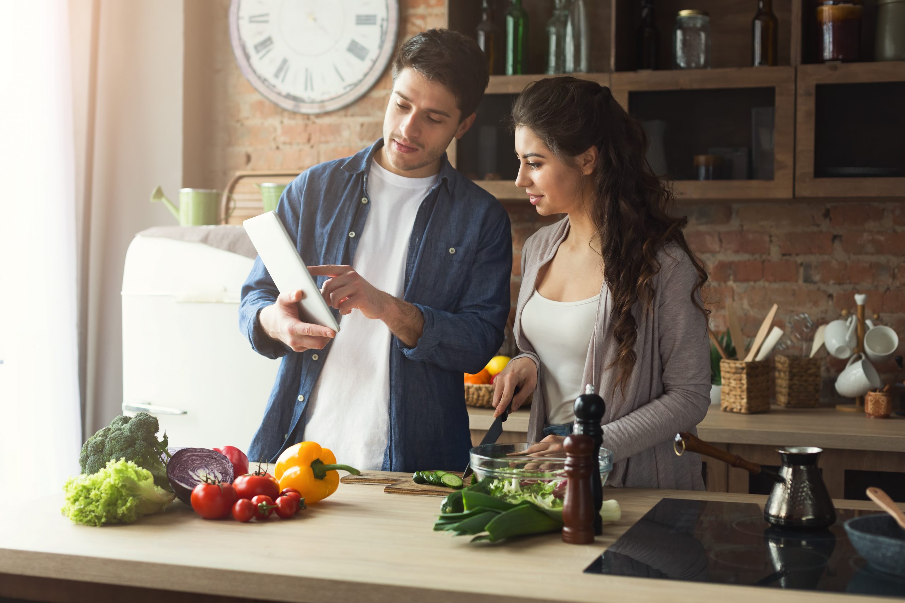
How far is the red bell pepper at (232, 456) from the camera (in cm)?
148.8
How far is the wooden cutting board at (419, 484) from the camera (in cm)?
149.9
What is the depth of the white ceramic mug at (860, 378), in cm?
281.2
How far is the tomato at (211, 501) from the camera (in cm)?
131.2
